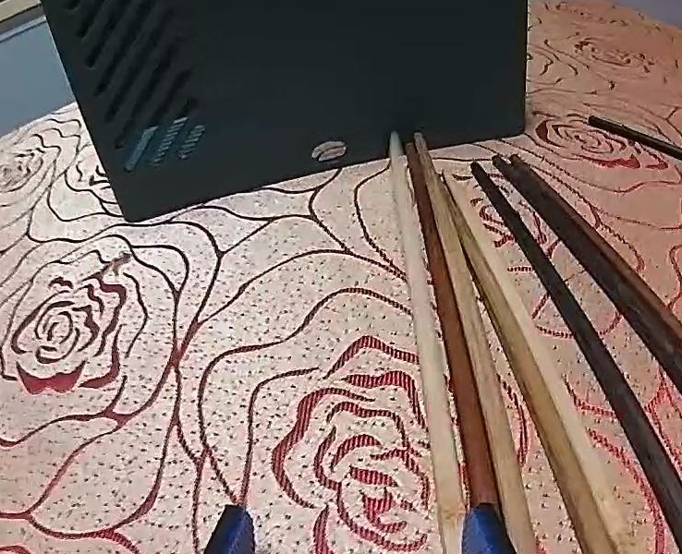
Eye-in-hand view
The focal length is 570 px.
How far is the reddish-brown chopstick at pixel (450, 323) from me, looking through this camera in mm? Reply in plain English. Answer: The depth is 177 mm.
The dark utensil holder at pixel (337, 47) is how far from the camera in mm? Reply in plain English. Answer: Roughly 235 mm.
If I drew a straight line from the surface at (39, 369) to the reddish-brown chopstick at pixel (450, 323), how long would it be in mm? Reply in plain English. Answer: Estimated: 151 mm.
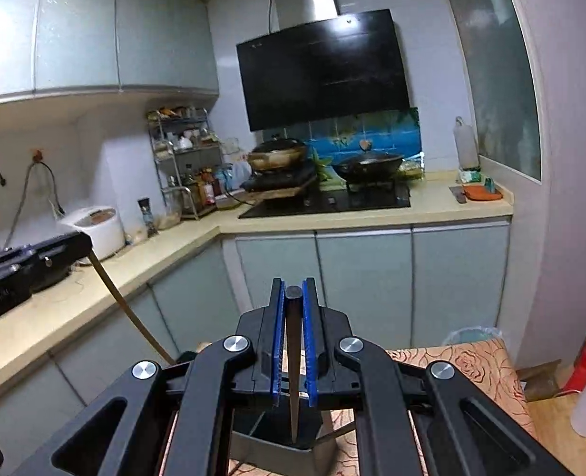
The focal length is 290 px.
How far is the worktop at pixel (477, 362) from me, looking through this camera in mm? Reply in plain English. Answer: The depth is 422 mm.
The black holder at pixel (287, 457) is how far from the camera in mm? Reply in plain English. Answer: Roughly 272 mm.
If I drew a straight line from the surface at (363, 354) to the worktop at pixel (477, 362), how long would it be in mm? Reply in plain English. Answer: Estimated: 508 mm.
